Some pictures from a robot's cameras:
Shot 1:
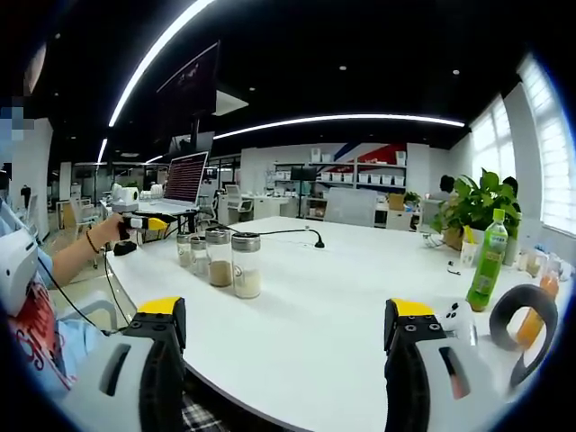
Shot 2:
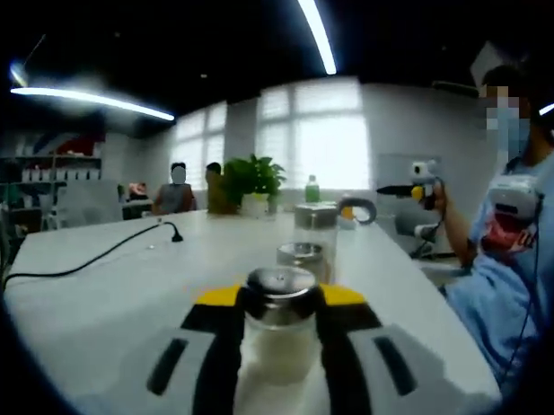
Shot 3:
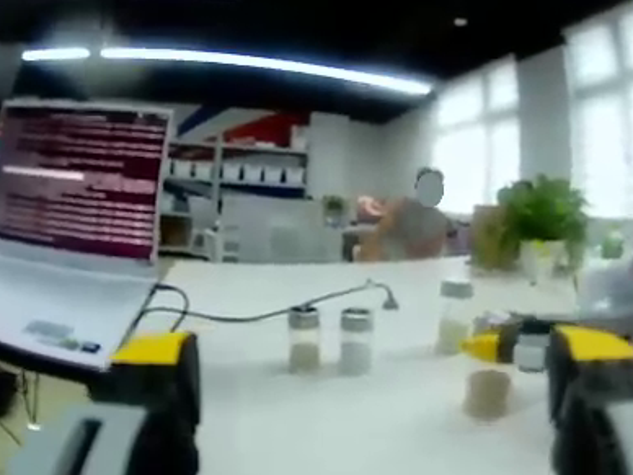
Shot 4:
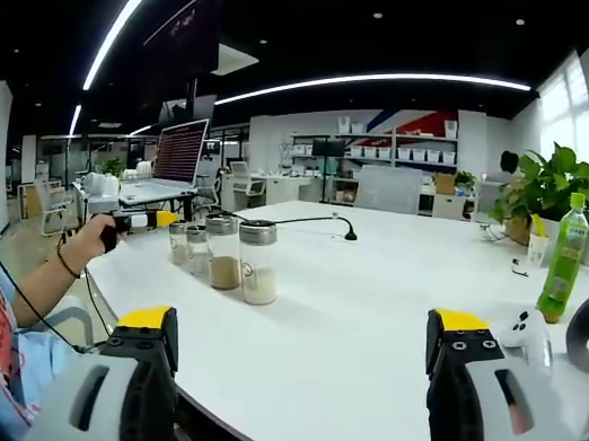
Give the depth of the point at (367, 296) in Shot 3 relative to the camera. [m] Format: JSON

{"answer_m": 0.90}

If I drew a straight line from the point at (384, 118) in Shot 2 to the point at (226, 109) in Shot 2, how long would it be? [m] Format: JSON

{"answer_m": 2.74}

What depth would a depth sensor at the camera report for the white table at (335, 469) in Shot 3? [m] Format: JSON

{"answer_m": 0.26}

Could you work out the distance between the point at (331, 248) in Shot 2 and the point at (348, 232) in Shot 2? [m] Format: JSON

{"answer_m": 0.46}

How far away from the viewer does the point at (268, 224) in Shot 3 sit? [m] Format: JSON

{"answer_m": 1.73}

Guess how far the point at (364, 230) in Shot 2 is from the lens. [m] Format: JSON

{"answer_m": 0.66}

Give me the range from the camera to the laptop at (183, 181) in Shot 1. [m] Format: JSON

{"answer_m": 0.80}

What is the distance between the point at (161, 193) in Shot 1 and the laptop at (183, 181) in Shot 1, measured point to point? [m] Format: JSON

{"answer_m": 2.17}

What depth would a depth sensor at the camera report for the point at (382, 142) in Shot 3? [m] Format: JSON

{"answer_m": 5.86}

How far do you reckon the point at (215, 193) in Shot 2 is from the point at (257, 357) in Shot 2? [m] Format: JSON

{"answer_m": 1.10}

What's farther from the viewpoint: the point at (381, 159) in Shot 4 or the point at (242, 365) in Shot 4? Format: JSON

{"answer": "point at (381, 159) in Shot 4"}

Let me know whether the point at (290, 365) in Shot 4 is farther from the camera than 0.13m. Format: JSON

{"answer": true}

